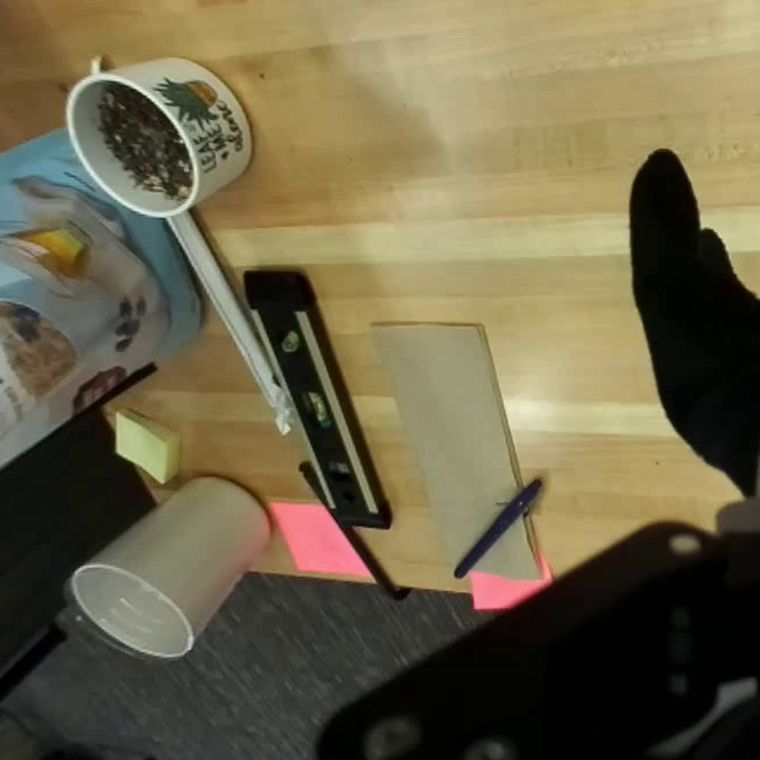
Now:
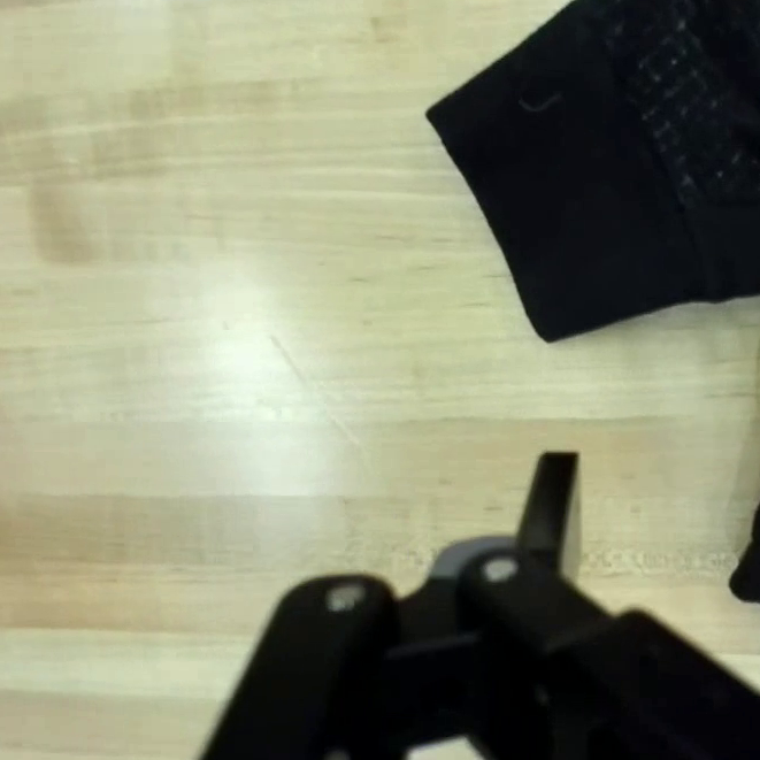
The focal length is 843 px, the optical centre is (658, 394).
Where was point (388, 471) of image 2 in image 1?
[689, 94]
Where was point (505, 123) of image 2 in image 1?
out of view
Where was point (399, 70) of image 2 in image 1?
out of view
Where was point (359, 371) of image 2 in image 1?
[670, 25]
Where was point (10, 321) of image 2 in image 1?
[439, 11]
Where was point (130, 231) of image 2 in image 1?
out of view
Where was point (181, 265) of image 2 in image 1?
out of view
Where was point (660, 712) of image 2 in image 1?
on the gripper
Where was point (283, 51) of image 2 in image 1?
out of view
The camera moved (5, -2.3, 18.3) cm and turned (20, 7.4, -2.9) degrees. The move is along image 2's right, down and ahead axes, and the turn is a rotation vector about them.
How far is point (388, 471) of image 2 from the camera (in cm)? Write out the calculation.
In image 1: (689, 94)
Lens distortion: small
With the camera's turn undone = (689, 94) rotated by (-20, -7.4, 2.9) degrees = (587, 399)
Parallax in x = 587 - 388 = 199 px
Pixels from centre = 587 - 658 = -71 px
Depth = (focal length * move right - pixels from centre * move ahead) / parallax = (843 * 5 - (-71) * 18.3) / 199 = (4215 - (-1299.3)) / 199 = 5514.3 / 199 = 27.7 cm
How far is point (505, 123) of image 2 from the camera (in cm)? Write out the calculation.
In image 1: out of view, so can't triangulate
Depth ≈ 22.6 cm
